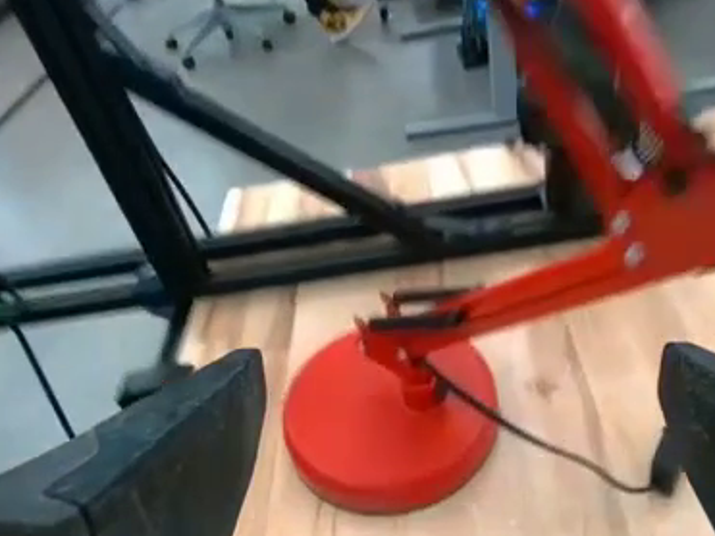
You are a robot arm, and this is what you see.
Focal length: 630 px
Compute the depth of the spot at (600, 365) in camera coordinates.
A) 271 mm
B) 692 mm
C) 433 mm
C
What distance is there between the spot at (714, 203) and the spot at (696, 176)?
13 mm
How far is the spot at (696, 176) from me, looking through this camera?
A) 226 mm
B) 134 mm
A
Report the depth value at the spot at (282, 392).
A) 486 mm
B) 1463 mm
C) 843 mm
A
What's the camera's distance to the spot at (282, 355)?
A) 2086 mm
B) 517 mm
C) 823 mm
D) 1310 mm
B
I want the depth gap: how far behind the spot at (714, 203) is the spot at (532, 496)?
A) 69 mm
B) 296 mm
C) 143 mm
C
